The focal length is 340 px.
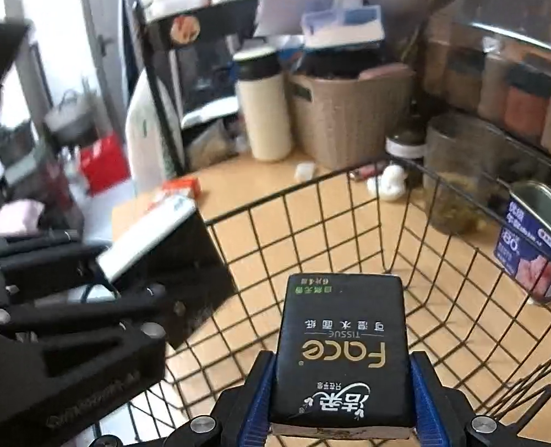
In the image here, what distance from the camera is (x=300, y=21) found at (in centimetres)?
40.3

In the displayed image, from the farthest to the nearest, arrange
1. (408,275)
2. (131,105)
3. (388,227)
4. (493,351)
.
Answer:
(131,105) → (388,227) → (408,275) → (493,351)

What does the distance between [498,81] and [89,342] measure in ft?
1.339

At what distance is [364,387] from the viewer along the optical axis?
9.4 centimetres

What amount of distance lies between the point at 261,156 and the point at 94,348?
0.476 m

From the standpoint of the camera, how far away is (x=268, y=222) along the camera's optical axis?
0.418 m

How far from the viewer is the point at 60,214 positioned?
176.5cm

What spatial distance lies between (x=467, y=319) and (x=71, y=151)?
2.896 meters

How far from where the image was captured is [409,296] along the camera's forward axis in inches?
11.71

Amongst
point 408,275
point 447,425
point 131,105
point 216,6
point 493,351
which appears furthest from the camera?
point 131,105

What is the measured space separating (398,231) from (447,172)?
9.1 cm

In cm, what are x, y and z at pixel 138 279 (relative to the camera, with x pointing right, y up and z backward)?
(-5.7, -2.1, -13.2)

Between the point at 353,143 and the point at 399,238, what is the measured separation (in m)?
0.168

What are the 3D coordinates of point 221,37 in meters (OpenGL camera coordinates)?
(-0.095, 0.290, -0.471)

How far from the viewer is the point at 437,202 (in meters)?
0.343

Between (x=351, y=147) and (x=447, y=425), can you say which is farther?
(x=351, y=147)

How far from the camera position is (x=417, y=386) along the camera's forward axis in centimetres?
8.7

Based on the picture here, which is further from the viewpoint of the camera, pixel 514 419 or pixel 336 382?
pixel 514 419

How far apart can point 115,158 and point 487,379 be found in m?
2.511

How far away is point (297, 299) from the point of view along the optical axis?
0.409 ft

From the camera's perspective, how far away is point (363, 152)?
1.511ft

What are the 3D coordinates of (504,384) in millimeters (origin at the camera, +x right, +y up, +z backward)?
(180, -126, -203)

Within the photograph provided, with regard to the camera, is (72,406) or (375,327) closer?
(72,406)
